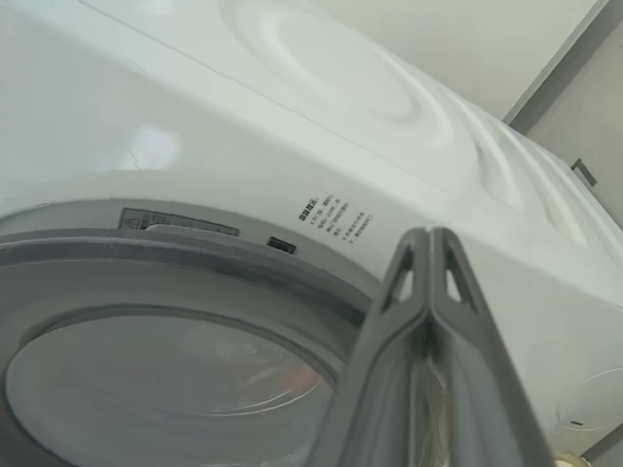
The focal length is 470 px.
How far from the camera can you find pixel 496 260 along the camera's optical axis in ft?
1.073

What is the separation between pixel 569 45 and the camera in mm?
746

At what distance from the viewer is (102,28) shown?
273mm

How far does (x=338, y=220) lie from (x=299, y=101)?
83 mm

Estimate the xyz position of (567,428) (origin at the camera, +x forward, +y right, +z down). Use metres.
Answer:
(0.430, 0.258, 0.201)

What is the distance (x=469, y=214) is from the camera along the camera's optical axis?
326 mm

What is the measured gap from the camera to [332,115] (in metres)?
0.327

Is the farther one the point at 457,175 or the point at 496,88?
the point at 496,88

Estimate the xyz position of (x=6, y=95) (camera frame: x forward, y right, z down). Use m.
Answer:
(0.277, -0.157, -0.073)

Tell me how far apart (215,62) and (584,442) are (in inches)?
19.46

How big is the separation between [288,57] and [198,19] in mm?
67

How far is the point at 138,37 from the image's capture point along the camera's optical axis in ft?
0.933

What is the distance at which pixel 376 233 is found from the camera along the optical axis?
317 millimetres

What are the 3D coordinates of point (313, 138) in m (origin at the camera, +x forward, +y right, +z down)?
(0.297, 0.002, -0.060)

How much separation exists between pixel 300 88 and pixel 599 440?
0.506 metres

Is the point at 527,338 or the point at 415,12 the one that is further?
the point at 415,12

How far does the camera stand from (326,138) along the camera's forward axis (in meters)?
0.303

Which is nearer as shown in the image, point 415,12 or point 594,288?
point 594,288

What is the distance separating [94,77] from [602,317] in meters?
0.390

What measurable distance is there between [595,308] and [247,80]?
31.3 centimetres

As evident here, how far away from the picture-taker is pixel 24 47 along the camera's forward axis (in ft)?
0.863
